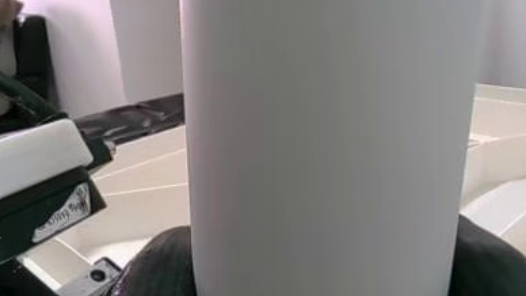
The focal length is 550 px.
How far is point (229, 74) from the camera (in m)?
0.06
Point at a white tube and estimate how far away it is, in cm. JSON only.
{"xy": [332, 3], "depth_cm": 5.7}
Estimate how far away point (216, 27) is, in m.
0.06
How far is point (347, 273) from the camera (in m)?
0.06
